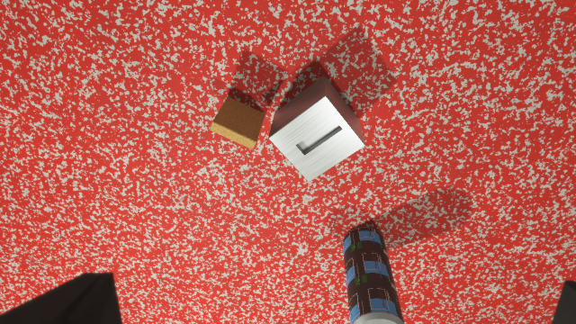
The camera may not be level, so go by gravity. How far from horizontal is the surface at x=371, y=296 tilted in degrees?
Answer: 90
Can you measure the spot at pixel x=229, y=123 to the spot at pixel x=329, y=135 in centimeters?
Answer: 9
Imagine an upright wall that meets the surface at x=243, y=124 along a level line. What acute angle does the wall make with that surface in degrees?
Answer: 0
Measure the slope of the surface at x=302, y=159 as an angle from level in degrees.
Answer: 1
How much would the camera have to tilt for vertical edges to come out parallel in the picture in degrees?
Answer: 60
